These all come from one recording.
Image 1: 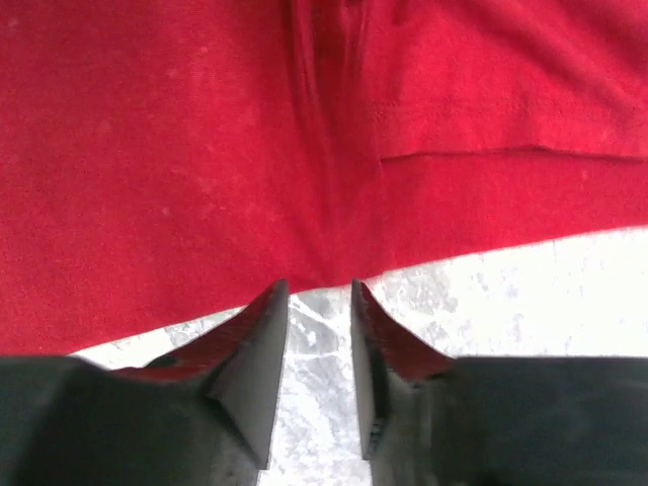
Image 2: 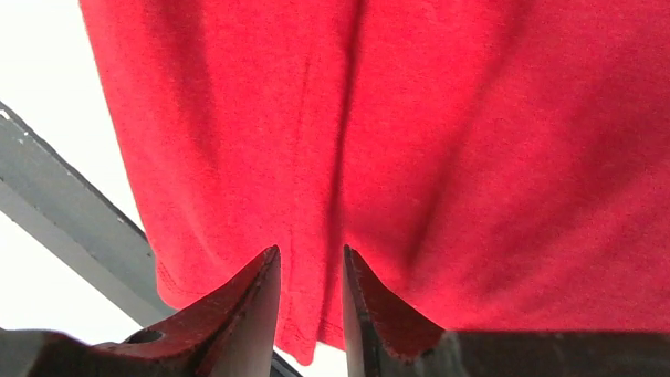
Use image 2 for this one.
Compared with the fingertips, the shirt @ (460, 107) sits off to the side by 0.04 m right.
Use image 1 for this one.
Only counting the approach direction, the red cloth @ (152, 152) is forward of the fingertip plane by 0.05 m.
